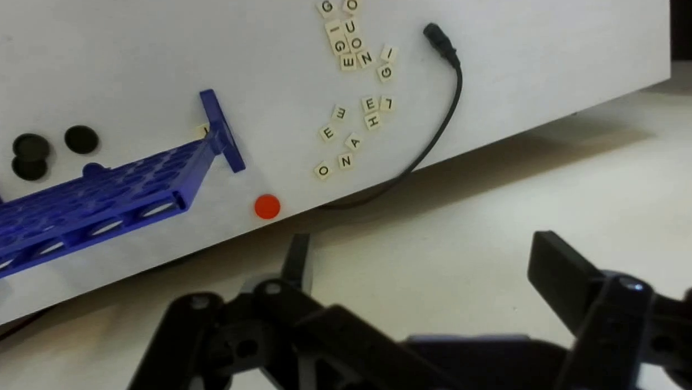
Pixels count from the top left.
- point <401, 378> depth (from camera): 7cm
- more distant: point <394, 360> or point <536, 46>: point <536, 46>
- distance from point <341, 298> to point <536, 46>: 40cm
